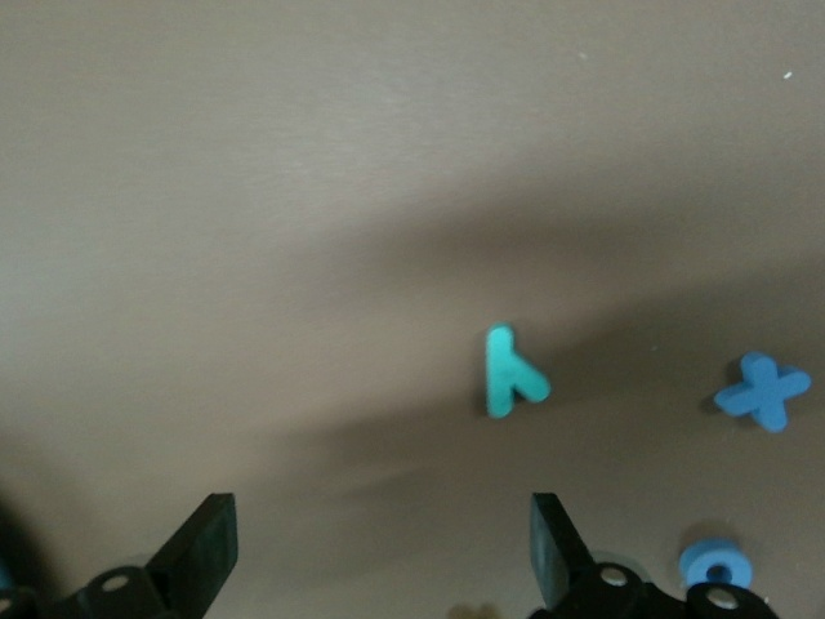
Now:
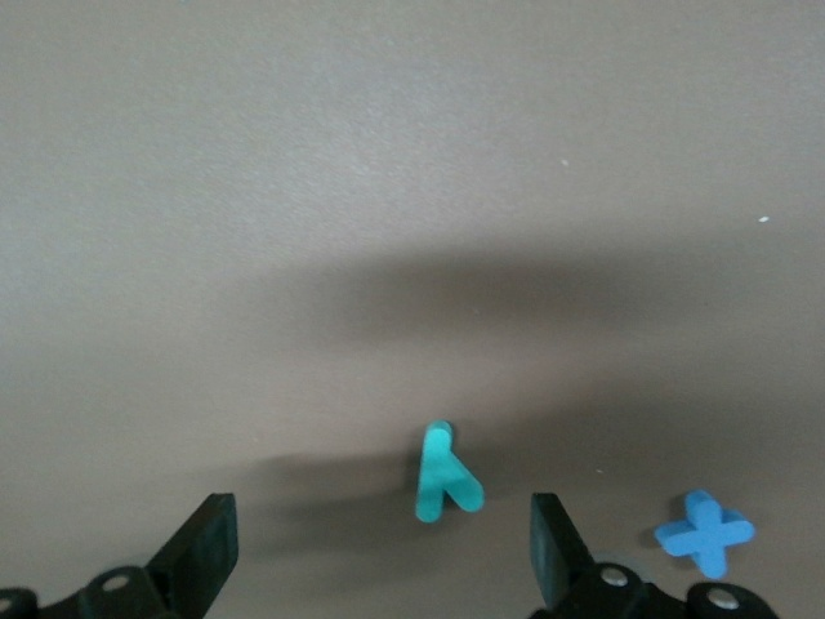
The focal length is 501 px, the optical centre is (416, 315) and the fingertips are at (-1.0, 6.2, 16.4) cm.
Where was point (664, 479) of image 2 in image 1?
[718, 347]
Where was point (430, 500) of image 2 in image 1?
[500, 396]
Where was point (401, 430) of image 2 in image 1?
[464, 338]
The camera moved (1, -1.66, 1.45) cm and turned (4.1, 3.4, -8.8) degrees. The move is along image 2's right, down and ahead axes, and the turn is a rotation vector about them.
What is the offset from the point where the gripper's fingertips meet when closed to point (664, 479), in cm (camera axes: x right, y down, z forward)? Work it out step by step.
In image 1: (718, 347)
Lens distortion: small
Corrected for the turn = (718, 347) rotated by (-4.1, -3.4, 8.8) degrees = (671, 424)
Disparity in y = 424 - 479 = -55 px
Pixels from centre = 424 - 315 = 109 px
Depth = (focal length · move down - pixels from centre · move ahead) / disparity = (501 · (-1.66) - 109 · 1.45) / (-55) = (-831.66 - 158.05) / (-55) = -989.71 / (-55) = 18.0 cm
Right of the camera = (x - centre x) · depth / focal length = (664 - 416) · 18.0 / 501 = 8.9 cm
Down from the camera = (y - centre y) · depth / focal length = (479 - 315) · 18.0 / 501 = 5.9 cm
Offset = (right, down, depth) - fingertips = (8.9, 5.9, 18.0) - (-1.0, 6.2, 16.4) = (9.9, -0.3, 1.6) cm
Between the fingers? no
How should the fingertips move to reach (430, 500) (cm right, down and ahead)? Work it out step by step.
In image 1: (500, 396)
Lens distortion: small
Corrected for the turn = (500, 396) rotated by (-4.1, -3.4, 8.8) degrees = (455, 442)
Disparity in y = 442 - 500 = -58 px
Pixels from centre = 442 - 315 = 127 px
Depth = (focal length · move down - pixels from centre · move ahead) / disparity = (501 · (-1.66) - 127 · 1.45) / (-58) = (-831.66 - 184.15) / (-58) = -1015.81 / (-58) = 17.5 cm
Right of the camera = (x - centre x) · depth / focal length = (430 - 416) · 17.5 / 501 = 0.5 cm
Down from the camera = (y - centre y) · depth / focal length = (500 - 315) · 17.5 / 501 = 6.5 cm
Offset = (right, down, depth) - fingertips = (0.5, 6.5, 17.5) - (-1.0, 6.2, 16.4) = (1.5, 0.3, 1.1) cm
Between the fingers? maybe
